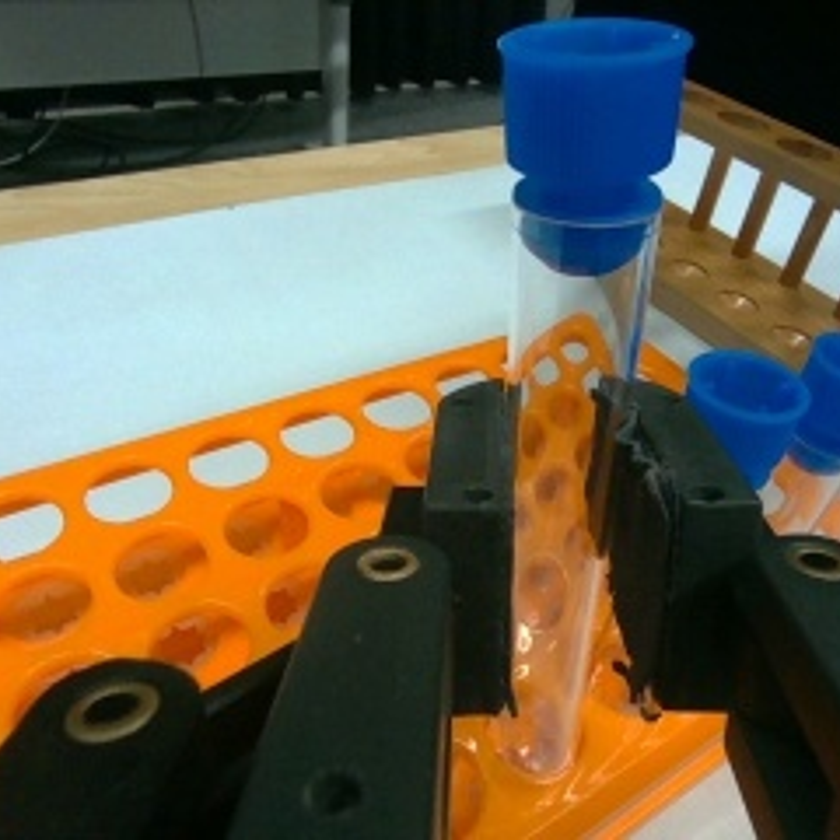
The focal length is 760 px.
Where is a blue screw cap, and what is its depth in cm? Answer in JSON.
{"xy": [747, 393], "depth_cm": 9.0}
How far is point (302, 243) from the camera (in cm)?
35.5
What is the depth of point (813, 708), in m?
0.058
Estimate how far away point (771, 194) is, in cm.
34.8
